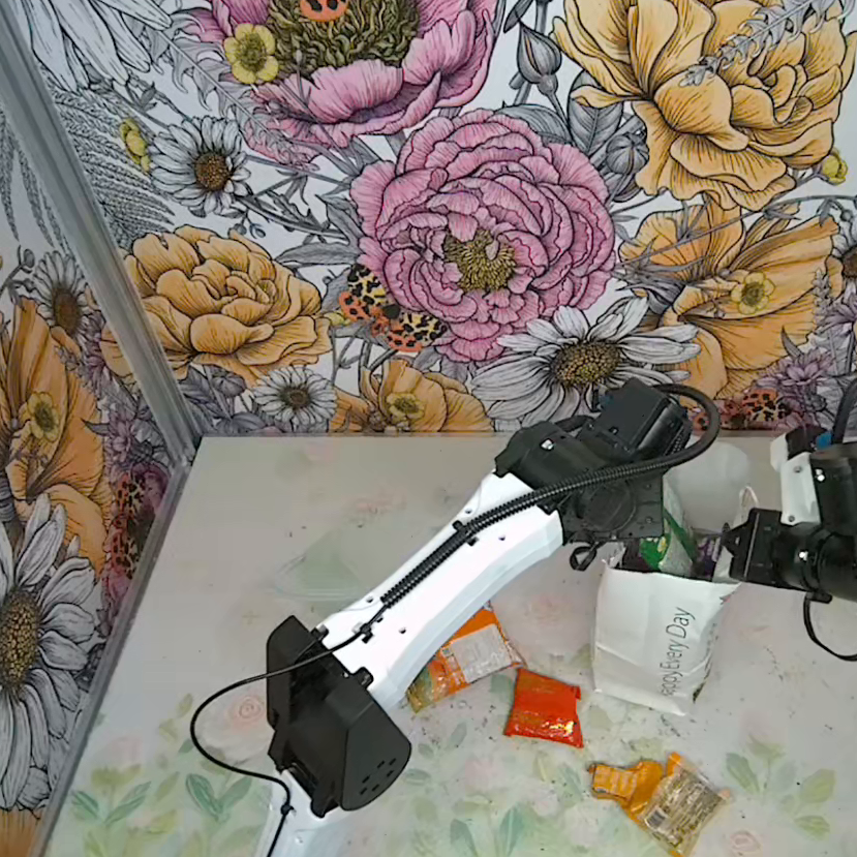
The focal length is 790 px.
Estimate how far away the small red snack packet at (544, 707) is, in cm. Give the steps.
Edges: (506, 701), (583, 713)
Physical size ~ 9.2 cm
Apparent size = sqrt((583 - 506)**2 + (713 - 701)**2) = 78 px
Distance from the camera = focal length * physical size / apparent size = 790 * 9.2 / 78 = 93.2 cm
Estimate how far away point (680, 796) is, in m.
0.861
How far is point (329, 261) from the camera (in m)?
1.032
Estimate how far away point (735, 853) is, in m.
0.842
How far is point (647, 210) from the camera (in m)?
0.987
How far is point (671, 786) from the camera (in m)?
0.869
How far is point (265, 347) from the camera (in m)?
1.130
